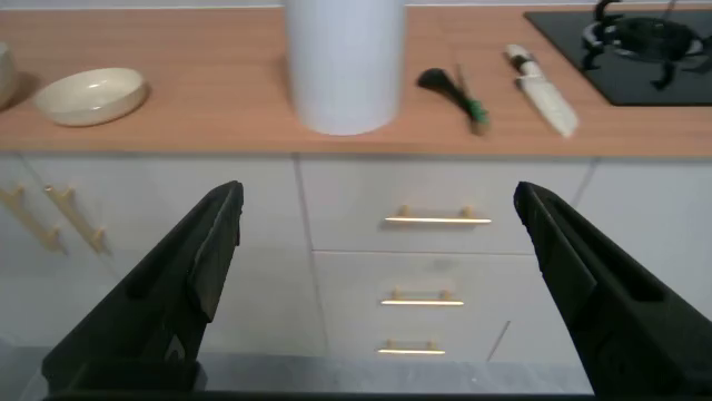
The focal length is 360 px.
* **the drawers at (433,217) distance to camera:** 55.2 centimeters.
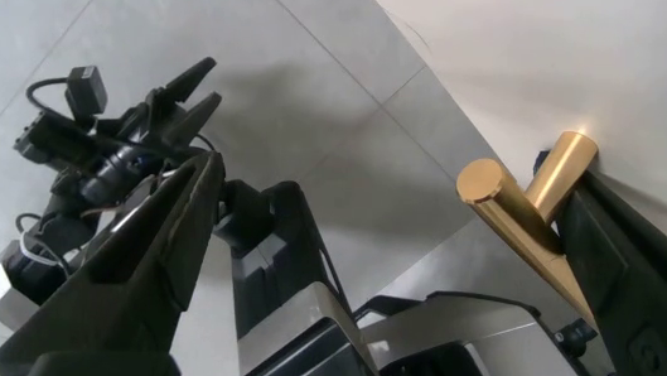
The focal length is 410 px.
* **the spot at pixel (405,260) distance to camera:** 100.8 centimeters.
